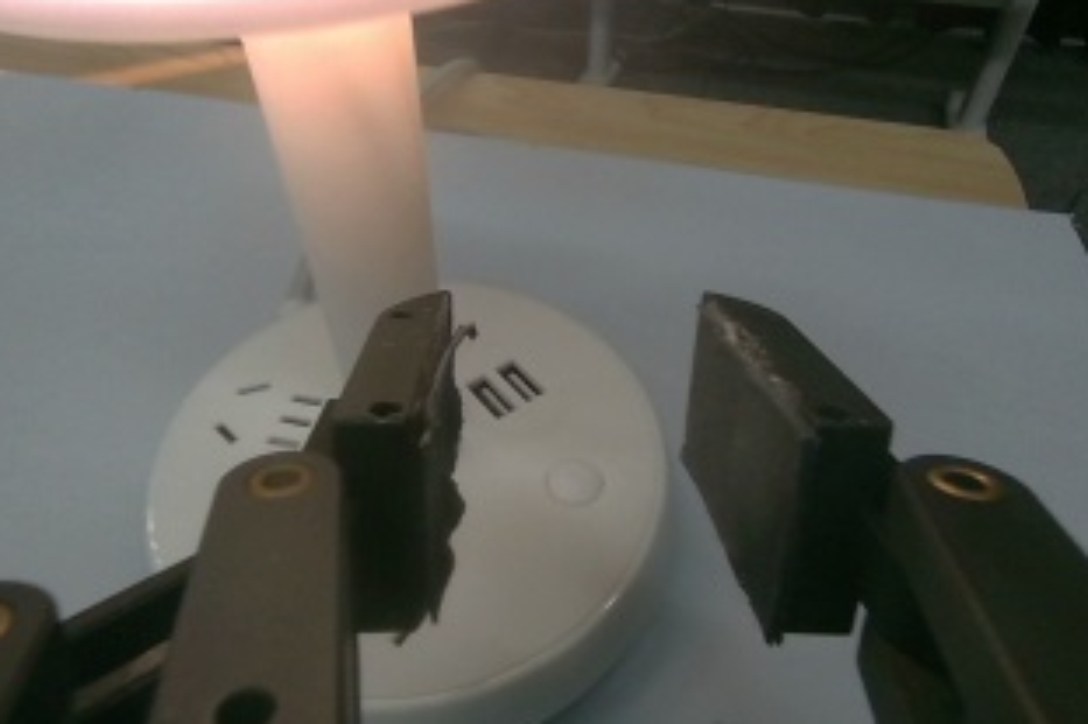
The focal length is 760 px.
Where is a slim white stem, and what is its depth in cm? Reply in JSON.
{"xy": [334, 71], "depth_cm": 9.9}
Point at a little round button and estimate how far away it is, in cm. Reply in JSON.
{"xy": [575, 480], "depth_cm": 16.3}
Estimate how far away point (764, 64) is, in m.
1.797
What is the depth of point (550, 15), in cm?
194.3
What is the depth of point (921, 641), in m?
0.067
